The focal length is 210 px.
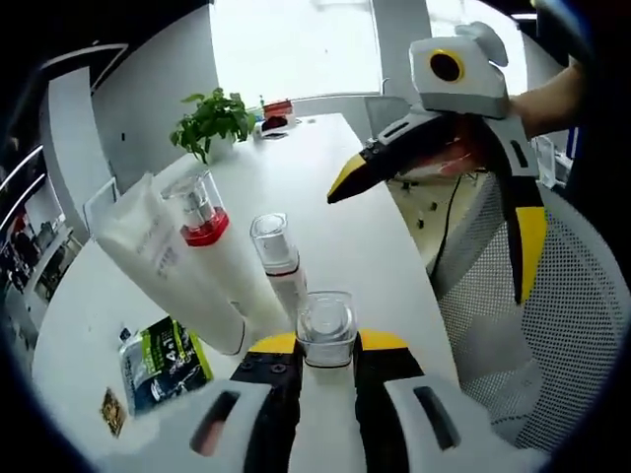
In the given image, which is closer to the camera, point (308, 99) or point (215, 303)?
point (215, 303)

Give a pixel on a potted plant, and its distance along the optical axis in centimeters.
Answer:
(212, 118), 65.3 centimeters

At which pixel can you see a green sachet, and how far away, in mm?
[162, 360], 169 mm

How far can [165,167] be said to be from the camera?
216.8cm

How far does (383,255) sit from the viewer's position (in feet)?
0.916

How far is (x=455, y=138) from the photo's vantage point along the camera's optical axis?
14.7 cm

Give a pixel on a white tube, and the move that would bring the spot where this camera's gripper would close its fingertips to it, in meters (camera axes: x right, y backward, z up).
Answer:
(173, 271), offset (-0.087, 0.022, 0.029)

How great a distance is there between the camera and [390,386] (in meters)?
0.052

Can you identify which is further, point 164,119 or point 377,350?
point 164,119

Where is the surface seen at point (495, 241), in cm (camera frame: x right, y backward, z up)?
(18.9, -16.7, -0.6)

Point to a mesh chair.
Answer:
(557, 325)

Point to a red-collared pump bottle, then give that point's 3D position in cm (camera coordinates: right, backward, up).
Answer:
(205, 225), at (-8.8, -14.3, 0.8)

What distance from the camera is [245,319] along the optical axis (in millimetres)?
222

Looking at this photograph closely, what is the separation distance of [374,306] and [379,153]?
0.529 ft

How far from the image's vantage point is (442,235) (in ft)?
4.671

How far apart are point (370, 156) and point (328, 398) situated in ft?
0.715

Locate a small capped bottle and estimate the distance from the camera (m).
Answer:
[277,254], 0.151 m

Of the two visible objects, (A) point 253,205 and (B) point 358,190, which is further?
(A) point 253,205

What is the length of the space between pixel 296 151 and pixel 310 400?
738 mm

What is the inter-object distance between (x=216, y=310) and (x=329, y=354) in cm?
10.0

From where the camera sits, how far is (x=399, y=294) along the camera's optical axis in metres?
0.228

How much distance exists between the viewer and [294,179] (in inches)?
20.08

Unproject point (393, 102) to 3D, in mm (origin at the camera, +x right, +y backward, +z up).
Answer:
(593, -1360, 1074)
